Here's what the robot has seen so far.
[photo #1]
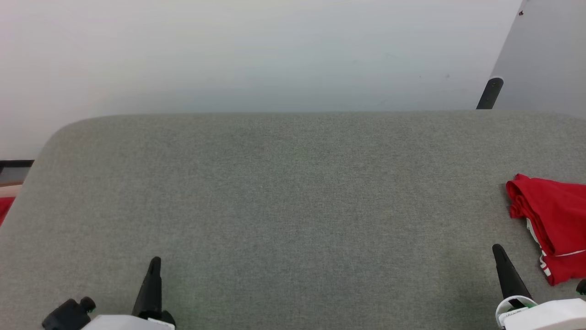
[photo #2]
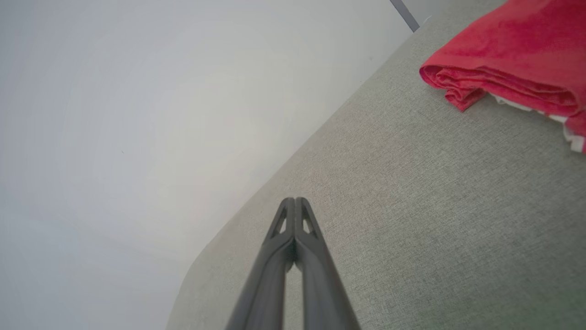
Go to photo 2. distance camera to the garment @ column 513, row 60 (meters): 0.146
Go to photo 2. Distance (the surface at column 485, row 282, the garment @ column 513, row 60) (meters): 0.148
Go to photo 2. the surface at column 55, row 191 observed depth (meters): 0.574
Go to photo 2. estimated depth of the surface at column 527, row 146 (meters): 0.144
